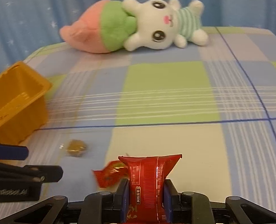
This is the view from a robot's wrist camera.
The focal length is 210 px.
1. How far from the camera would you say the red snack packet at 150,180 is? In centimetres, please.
12.7 centimetres.
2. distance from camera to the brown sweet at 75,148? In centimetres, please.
26.4 centimetres.
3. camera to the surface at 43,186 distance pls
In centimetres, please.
23.4 centimetres.
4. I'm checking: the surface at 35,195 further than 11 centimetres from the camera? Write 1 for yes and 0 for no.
1
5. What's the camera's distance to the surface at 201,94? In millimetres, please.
315 millimetres.
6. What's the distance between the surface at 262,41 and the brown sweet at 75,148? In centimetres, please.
49.0 centimetres.
